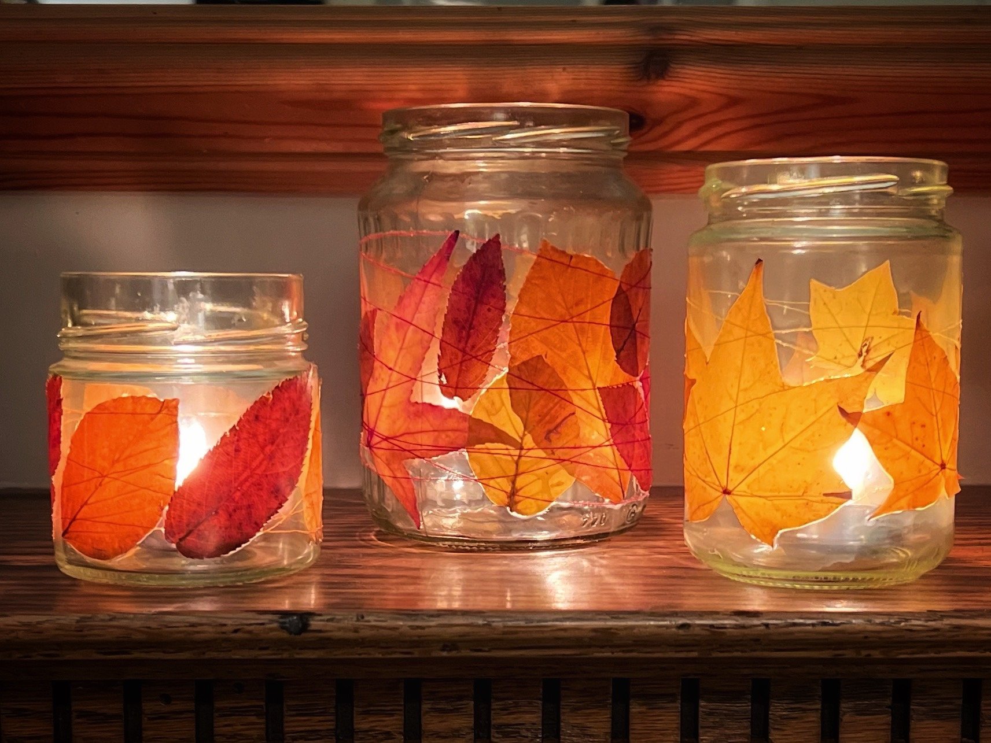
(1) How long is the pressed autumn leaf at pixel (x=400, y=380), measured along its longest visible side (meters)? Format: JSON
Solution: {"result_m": 0.086}
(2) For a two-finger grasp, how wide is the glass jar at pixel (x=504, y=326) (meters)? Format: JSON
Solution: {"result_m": 0.084}
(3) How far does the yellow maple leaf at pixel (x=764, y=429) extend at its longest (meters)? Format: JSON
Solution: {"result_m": 0.077}
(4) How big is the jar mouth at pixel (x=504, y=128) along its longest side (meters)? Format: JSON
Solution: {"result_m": 0.071}
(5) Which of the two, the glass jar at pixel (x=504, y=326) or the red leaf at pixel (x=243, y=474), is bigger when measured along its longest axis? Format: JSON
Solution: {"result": "glass jar"}
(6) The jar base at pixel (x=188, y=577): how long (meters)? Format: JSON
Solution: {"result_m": 0.070}
